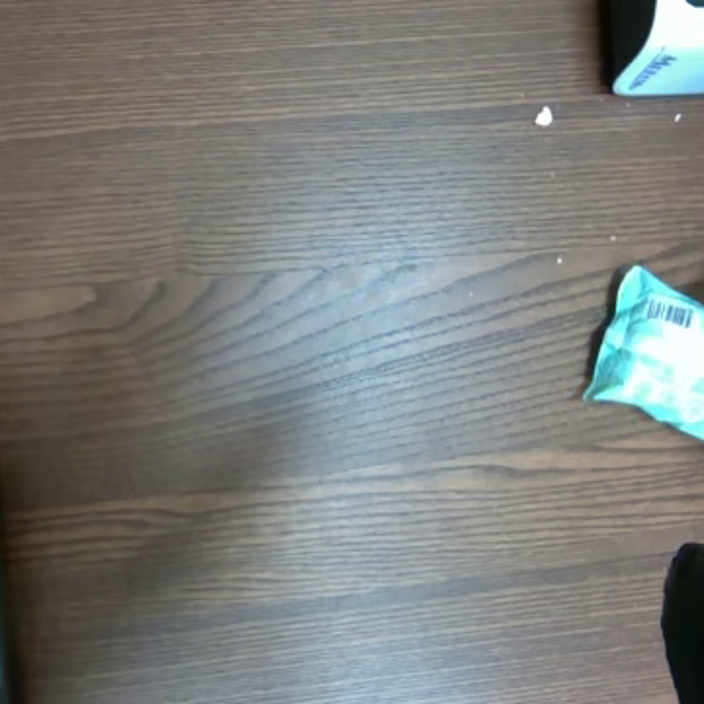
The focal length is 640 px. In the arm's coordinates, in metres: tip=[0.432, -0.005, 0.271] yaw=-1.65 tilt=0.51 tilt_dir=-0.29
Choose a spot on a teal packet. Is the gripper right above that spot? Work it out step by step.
Teal packet: at (681, 354)
Spot straight below the gripper: (264, 428)
Error right in the image ≈ 0.243 m
Error up in the image ≈ 0.045 m
Image right, in the arm's axes = (cos(yaw), sin(yaw)) = (cos(-1.65), sin(-1.65)) = (-0.079, -0.997)
Image up, in the arm's axes = (-sin(yaw), cos(yaw)) = (0.997, -0.079)
Move = error right * image right + error up * image up = 0.243 * (-0.079, -0.997) + 0.045 * (0.997, -0.079) = (0.026, -0.246) m
Target = tip + move = (0.432, -0.005) + (0.026, -0.246) = (0.458, -0.251) m
Distance to move = sqrt(0.026^2 + (-0.246)^2) = 0.247 m
Lined up (within 0.02 m)? 0.247 >= 0.02, so no
